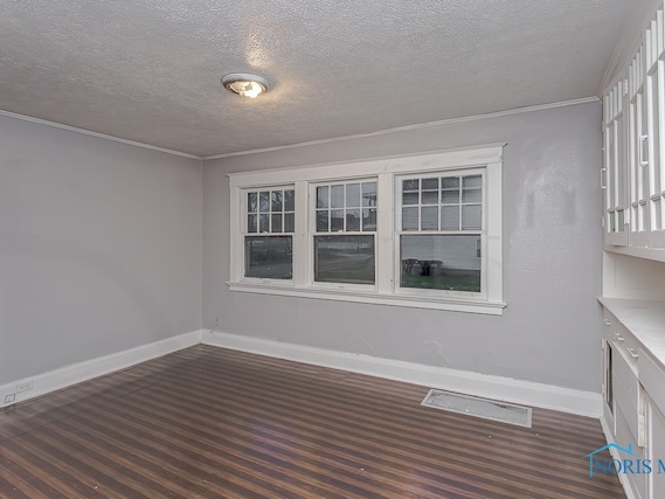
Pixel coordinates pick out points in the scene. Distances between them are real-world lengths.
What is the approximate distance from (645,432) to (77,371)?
4.73 meters

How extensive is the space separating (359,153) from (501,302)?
83.3 inches

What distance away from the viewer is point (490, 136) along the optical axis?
3523 mm

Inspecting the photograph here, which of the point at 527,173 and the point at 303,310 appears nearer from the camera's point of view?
the point at 527,173

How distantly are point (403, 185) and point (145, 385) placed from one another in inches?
133

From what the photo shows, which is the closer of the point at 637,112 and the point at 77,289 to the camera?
the point at 637,112

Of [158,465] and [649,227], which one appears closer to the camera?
[649,227]

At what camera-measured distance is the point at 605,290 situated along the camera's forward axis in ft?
10.1

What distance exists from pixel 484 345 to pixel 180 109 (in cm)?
351

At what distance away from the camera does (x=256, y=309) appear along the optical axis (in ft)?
16.3

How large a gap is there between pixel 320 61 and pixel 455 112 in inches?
60.7

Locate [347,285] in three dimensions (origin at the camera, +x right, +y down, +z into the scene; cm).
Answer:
(18, 42, 442)

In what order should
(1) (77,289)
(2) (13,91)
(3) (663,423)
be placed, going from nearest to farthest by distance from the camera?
(3) (663,423) < (2) (13,91) < (1) (77,289)

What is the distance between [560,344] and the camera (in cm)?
327

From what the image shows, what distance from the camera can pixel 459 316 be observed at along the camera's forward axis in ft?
12.1

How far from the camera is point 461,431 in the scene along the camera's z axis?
2915mm

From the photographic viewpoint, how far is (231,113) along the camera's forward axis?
352 cm

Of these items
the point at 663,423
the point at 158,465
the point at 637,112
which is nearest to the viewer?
the point at 663,423

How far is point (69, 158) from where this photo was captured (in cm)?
394

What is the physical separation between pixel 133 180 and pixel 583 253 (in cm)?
474

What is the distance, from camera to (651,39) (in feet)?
5.72

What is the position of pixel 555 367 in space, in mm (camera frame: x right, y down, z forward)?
(1948, 1029, 3289)

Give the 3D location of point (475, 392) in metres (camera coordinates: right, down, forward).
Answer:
(1.35, 1.35, 3.58)
